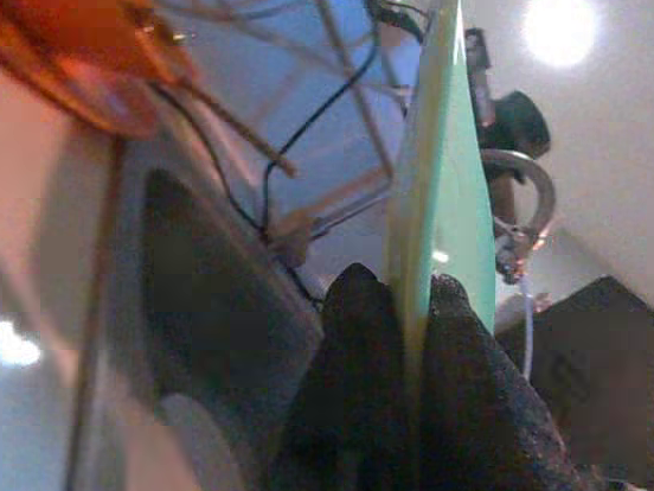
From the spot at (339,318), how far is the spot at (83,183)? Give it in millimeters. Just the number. 224
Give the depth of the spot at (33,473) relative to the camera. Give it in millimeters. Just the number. 138
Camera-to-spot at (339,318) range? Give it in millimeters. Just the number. 75
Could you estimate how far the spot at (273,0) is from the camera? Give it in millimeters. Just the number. 474
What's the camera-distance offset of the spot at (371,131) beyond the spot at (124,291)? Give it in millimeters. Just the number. 355
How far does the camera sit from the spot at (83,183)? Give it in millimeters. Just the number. 254
